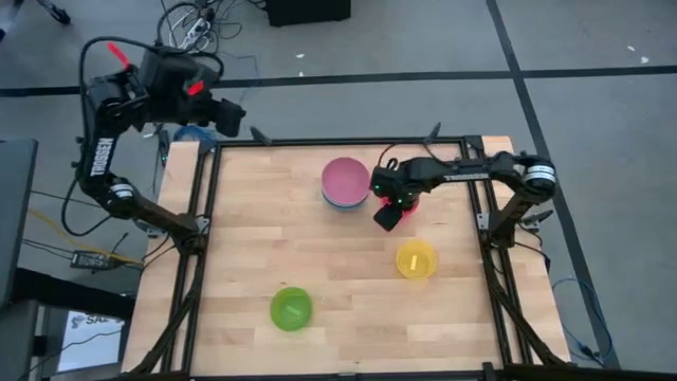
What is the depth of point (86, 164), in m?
0.575
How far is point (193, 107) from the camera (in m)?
0.608
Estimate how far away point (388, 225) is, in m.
0.906
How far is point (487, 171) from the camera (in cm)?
69.7
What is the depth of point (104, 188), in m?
0.625
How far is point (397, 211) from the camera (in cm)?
94.6
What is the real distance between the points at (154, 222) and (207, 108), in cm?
34.4
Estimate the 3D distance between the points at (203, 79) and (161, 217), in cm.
37.1
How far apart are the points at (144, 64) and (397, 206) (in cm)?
66.5
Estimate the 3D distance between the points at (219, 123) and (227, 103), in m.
0.040
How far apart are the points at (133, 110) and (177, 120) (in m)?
0.084
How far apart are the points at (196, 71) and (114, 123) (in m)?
0.169
